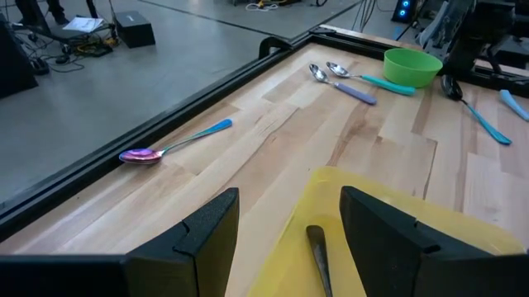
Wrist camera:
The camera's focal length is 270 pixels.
(1) Looking at the picture, is the dark spoon located at (315,230) to the right or to the left of the fingertips?
Solution: right
(2) In the camera view, which horizontal direction from the iridescent spoon located at (138,156) is the gripper in?
Solution: right
(3) Relative to the iridescent spoon located at (138,156), which way is the yellow plate located at (289,276) in the photo: right or left?
Solution: right
